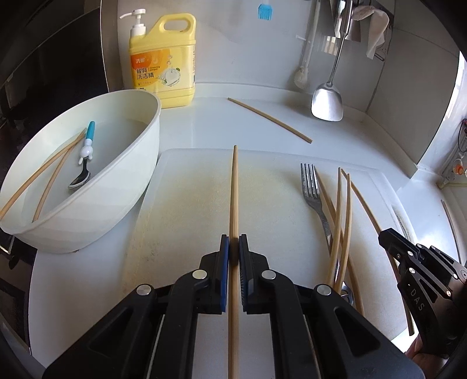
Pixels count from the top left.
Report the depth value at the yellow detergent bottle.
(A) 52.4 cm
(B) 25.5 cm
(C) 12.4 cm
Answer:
(B)
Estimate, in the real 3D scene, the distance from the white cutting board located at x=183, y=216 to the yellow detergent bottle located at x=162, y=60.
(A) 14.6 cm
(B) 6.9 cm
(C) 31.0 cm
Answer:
(C)
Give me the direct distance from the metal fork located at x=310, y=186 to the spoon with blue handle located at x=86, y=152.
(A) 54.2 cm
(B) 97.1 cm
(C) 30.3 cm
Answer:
(C)
